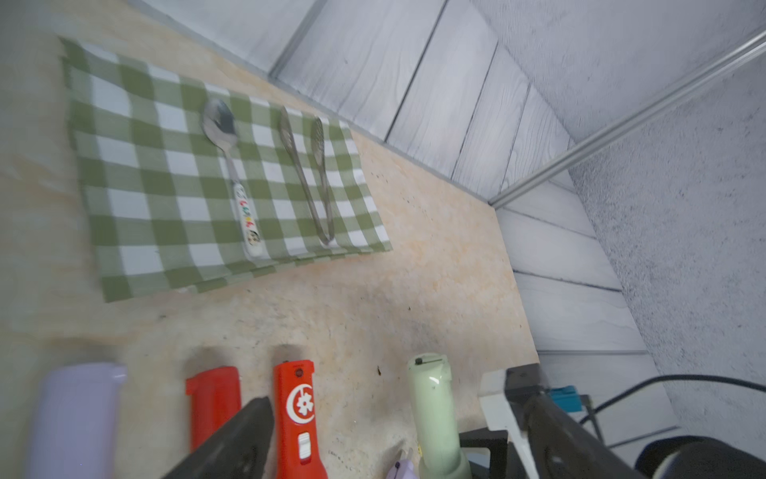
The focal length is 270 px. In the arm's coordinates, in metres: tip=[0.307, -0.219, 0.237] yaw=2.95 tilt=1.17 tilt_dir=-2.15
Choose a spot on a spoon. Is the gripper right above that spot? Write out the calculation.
Spoon: pixel (219, 130)
Where the gripper would land: (227, 421)
Offset right in the picture: about -0.093 m
Offset up in the picture: about 0.263 m
Picture right, in the arm's axes = (cos(yaw), sin(yaw)) = (cos(2.95), sin(2.95)) = (-0.982, 0.190)
Picture up, in the arm's axes = (-sin(yaw), cos(yaw)) = (-0.190, -0.982)
Move = offset right * picture right + offset up * picture up = -0.093 * (-0.982, 0.190) + 0.263 * (-0.190, -0.982) = (0.041, -0.276) m
New position = tip + move = (0.307, -0.219) + (0.041, -0.276) = (0.348, -0.495) m
Distance to move = sqrt(0.041^2 + (-0.276)^2) = 0.279 m
Lined up (within 0.02 m)? 0.279 >= 0.02, so no
